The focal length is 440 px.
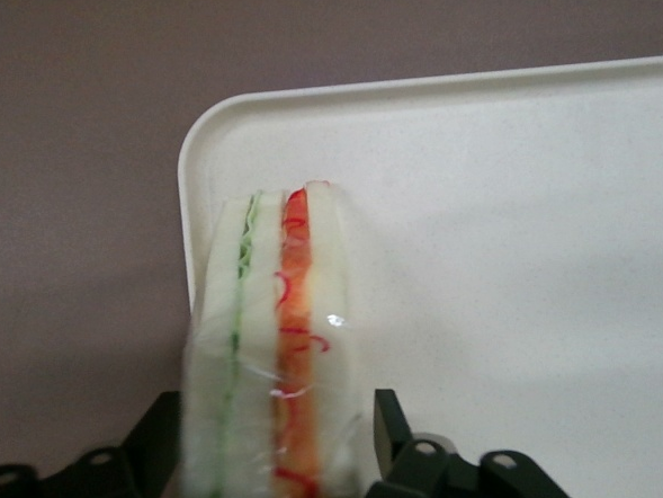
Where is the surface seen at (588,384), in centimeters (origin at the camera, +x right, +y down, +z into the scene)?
(12.0, 6.3, 20.0)

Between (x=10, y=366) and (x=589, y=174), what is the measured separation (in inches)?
11.28

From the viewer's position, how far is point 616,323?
7.88 inches

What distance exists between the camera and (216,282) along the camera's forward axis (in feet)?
0.546

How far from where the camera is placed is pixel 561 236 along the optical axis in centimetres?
20.1

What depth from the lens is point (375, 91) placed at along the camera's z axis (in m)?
0.203

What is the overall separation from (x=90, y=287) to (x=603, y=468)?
255 millimetres

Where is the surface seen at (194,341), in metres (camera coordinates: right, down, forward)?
(-0.048, 0.032, 0.152)

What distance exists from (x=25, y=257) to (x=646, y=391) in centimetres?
29.9

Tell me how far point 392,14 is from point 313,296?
142 millimetres

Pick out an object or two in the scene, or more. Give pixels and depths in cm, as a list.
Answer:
- sandwich (271, 350): 14.7 cm
- cream tray (517, 227): 20.2 cm

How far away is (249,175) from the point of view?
0.203 metres

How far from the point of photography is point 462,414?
200 millimetres

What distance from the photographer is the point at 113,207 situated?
0.207m

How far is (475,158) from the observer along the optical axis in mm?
203
